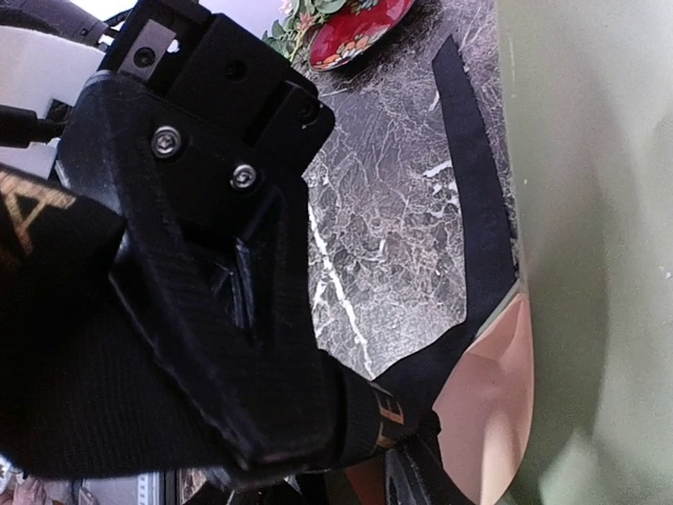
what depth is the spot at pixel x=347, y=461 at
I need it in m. ~0.067 m.
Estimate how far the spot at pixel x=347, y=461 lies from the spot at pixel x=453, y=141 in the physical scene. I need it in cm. ~19.5 cm.
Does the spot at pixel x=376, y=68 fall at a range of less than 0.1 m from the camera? No.
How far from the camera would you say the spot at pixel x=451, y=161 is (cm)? ~20.3 cm.
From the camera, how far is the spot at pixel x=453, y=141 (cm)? ~20.7 cm.
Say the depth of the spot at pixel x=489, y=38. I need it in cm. ~21.3 cm.
